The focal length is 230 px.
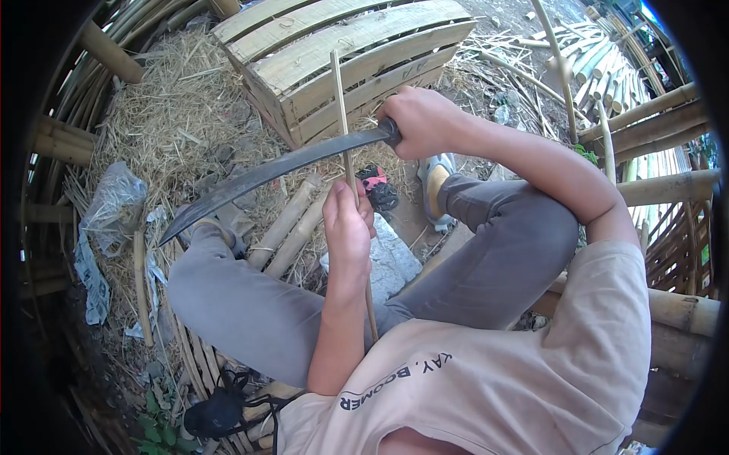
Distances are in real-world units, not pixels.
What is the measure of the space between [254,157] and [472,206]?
25.29 inches

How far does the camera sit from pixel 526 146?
203mm

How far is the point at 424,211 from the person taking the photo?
2.322 feet

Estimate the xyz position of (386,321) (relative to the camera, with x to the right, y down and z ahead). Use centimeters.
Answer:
(3.2, 17.4, 44.6)

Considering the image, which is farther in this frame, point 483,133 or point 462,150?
point 462,150

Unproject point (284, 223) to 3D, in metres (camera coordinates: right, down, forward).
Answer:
(-0.233, -0.032, 0.606)

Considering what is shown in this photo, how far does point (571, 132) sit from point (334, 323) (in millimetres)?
1416

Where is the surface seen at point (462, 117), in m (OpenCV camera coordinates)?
(0.105, -0.135, 0.228)

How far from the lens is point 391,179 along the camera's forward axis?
2.257 feet

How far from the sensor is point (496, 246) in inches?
11.09

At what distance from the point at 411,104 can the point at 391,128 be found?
3.7 centimetres

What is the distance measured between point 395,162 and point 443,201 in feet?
0.692

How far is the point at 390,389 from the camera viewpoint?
0.687 feet

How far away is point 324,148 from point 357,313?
0.663ft

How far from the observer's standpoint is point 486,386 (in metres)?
0.158

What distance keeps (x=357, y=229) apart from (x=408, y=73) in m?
0.546

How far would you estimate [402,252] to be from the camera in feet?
1.937

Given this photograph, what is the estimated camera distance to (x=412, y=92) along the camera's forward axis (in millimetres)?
241

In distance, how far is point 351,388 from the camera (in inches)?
9.91
